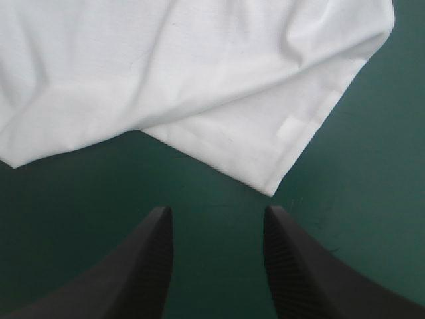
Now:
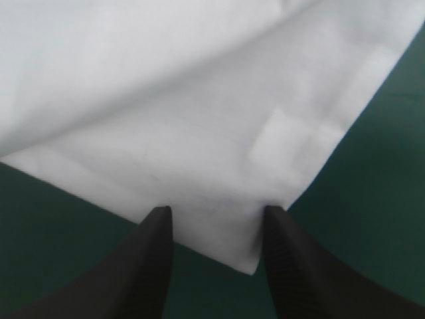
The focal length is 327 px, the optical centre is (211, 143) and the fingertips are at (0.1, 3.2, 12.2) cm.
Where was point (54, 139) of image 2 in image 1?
[181, 120]
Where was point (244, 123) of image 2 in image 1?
[275, 119]
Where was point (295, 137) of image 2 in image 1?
[298, 127]
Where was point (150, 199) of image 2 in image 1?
[226, 150]
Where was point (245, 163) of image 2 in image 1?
[274, 137]
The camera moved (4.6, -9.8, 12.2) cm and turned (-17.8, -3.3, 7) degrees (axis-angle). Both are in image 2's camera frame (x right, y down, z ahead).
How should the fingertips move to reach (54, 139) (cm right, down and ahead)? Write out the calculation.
Same point in image 1: (181, 120)
Lens distortion: small
Corrected for the turn = (181, 120) rotated by (17.8, 3.3, -7) degrees = (189, 16)
Parallax in x = 189 - 54 = 135 px
Pixels from centre = 189 - 211 = -22 px
Depth = (focal length × move right - pixels from centre × move ahead) / parallax = (327 × 4.6 - (-22) × 12.2) / 135 = (1504.2 - (-268.4)) / 135 = 1772.6 / 135 = 13.1 cm
Right of the camera = (x - centre x) × depth / focal length = (54 - 211) × 13.1 / 327 = -6.3 cm
Down from the camera = (y - centre y) × depth / focal length = (139 - 143) × 13.1 / 327 = -0.2 cm
From the fingertips = (right, down, depth) - fingertips = (-6.3, -0.2, 13.1) - (0.1, 3.2, 12.2) = (-6.4, -3.4, 0.9) cm
Between the fingers? no
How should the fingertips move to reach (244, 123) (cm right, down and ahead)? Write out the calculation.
Same point in image 1: (275, 119)
Lens distortion: small
Corrected for the turn = (275, 119) rotated by (17.8, 3.3, -7) degrees = (291, 0)
Parallax in y = 0 - 123 = -123 px
Pixels from centre = 0 - 143 = -143 px
Depth = (focal length × move down - pixels from centre × move ahead) / parallax = (327 × (-9.8) - (-143) × 12.2) / (-123) = (-3204.6 - (-1744.6)) / (-123) = -1460 / (-123) = 11.9 cm
Right of the camera = (x - centre x) × depth / focal length = (244 - 211) × 11.9 / 327 = 1.2 cm
Down from the camera = (y - centre y) × depth / focal length = (123 - 143) × 11.9 / 327 = -0.7 cm
From the fingertips = (right, down, depth) - fingertips = (1.2, -0.7, 11.9) - (0.1, 3.2, 12.2) = (1.1, -3.9, -0.3) cm
Between the fingers? no
